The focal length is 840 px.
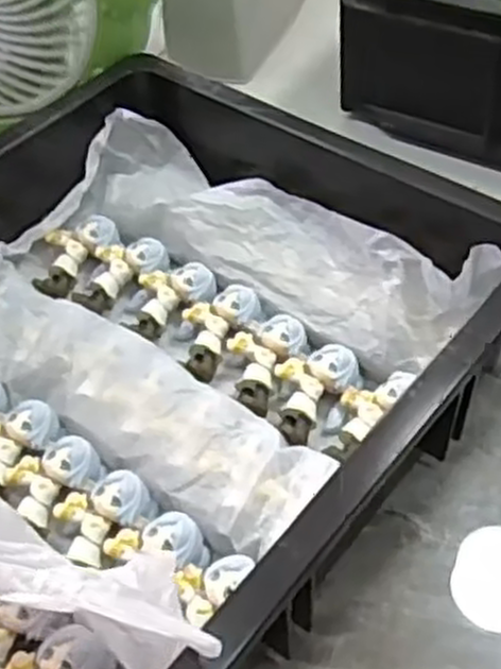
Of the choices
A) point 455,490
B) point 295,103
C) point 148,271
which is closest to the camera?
point 455,490

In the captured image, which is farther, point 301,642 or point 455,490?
point 455,490

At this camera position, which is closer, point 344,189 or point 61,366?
point 61,366

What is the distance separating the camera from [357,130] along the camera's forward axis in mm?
629

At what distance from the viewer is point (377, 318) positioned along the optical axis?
1.434 feet

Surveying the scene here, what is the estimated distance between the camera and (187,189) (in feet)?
1.72

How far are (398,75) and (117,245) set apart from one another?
229 millimetres

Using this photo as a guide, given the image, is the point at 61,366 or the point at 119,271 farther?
the point at 119,271

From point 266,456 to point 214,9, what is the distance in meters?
0.38

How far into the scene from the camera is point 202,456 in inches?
16.03

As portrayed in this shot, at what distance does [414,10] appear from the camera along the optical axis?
523 mm

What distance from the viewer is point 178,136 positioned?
1.790 feet

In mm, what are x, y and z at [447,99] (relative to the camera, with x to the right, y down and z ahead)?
(133, -159, 558)

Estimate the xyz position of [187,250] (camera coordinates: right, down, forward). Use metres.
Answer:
(-0.038, -0.051, 0.503)

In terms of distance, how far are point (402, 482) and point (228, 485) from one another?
0.09 m

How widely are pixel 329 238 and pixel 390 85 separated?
16.9cm

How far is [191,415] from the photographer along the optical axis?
16.61 inches

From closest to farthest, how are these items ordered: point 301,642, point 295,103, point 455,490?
point 301,642 < point 455,490 < point 295,103

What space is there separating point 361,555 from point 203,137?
0.941 ft

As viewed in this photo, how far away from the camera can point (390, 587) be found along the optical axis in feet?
1.29

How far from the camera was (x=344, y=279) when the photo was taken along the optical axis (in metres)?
0.46

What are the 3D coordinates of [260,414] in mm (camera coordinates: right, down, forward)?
(5, 41, 437)

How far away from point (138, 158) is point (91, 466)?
0.22 m
